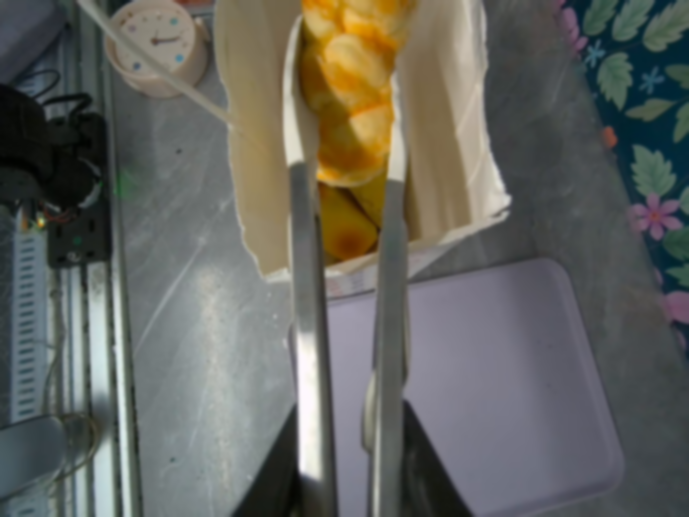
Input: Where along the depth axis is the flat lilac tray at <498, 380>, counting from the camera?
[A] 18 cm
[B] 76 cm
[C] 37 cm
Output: [C] 37 cm
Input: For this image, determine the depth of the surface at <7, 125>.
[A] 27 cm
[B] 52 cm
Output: [A] 27 cm
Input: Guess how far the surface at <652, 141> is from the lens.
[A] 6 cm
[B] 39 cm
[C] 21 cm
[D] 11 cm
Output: [B] 39 cm
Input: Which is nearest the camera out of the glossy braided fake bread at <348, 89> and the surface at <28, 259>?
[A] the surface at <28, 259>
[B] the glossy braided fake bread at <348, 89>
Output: [B] the glossy braided fake bread at <348, 89>
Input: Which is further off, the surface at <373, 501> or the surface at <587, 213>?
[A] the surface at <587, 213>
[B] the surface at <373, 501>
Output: [A] the surface at <587, 213>
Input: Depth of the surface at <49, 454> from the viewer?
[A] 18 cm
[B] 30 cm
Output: [B] 30 cm
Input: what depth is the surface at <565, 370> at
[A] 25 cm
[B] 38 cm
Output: [B] 38 cm
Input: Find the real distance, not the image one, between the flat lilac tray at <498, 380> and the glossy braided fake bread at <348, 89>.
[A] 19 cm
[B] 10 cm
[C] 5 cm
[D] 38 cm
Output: [D] 38 cm
